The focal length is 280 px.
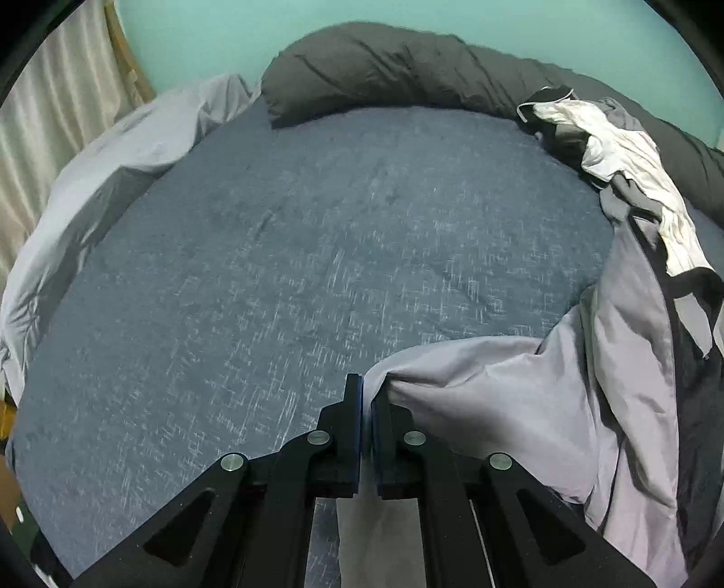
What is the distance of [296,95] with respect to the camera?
1.443ft

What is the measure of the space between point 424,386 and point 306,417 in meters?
0.103

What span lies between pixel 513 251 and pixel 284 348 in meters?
0.253

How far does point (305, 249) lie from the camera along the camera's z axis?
29.0 cm

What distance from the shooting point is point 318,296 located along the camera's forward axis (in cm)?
25.6

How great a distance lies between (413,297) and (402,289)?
14mm

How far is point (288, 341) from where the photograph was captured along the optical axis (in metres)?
0.232

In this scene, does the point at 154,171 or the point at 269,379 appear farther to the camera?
the point at 154,171

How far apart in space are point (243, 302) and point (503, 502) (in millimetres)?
264

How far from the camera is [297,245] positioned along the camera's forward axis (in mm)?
295

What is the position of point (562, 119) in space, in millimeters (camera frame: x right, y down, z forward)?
(379, -359, 335)

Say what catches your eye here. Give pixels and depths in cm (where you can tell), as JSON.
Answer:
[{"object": "light grey jacket", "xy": [521, 398]}, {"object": "dark rolled duvet", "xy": [407, 73], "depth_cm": 41.5}, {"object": "pale grey sheet", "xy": [113, 154]}]

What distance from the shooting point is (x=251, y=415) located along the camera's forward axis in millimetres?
198

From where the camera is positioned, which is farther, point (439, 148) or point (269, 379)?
point (439, 148)

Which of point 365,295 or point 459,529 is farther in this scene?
point 365,295

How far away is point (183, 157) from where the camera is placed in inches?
20.22

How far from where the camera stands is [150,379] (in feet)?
0.709

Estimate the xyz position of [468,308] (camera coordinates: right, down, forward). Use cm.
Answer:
(9.4, 0.1, 23.6)
